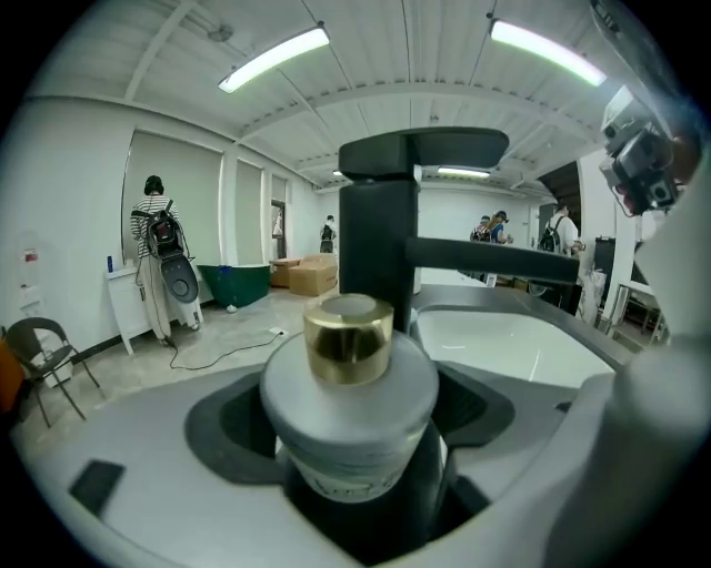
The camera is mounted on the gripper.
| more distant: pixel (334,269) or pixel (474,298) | Pixel (334,269) |
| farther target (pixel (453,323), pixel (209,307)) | Pixel (209,307) |
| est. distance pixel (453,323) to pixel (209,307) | 10ft |
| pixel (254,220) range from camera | 10ft |
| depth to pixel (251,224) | 9ft |
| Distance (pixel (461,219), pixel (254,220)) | 16ft |
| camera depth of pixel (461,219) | 13ft |
